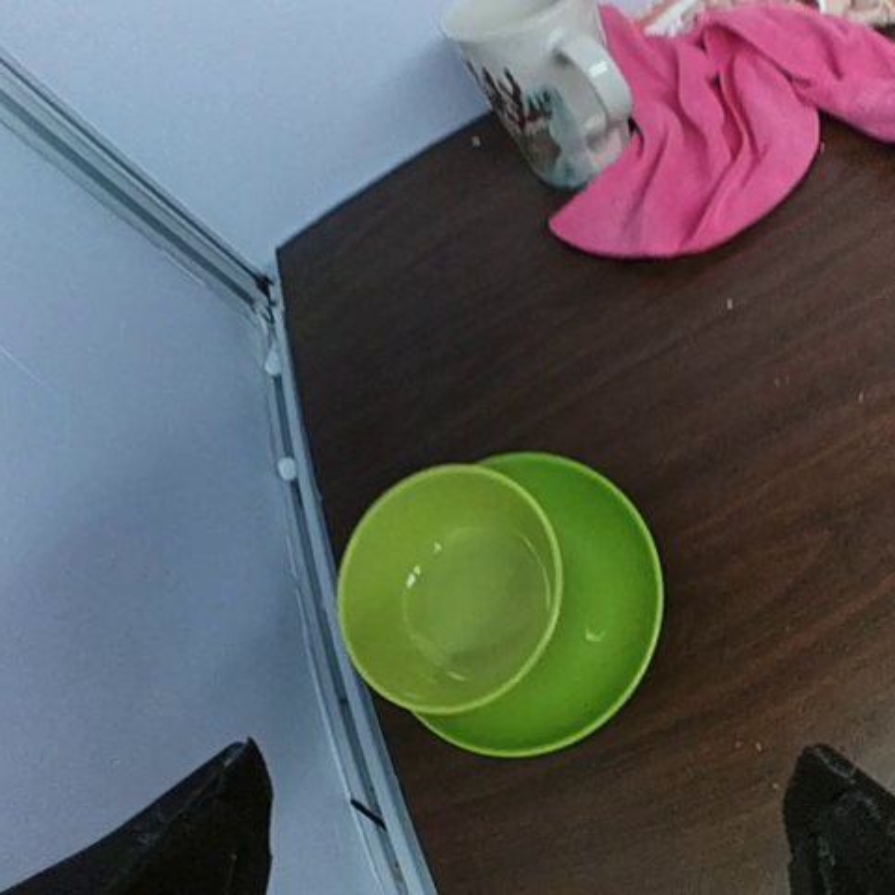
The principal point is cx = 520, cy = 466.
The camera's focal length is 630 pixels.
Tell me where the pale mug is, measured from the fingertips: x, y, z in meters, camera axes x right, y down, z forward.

(0.012, -0.275, 0.212)

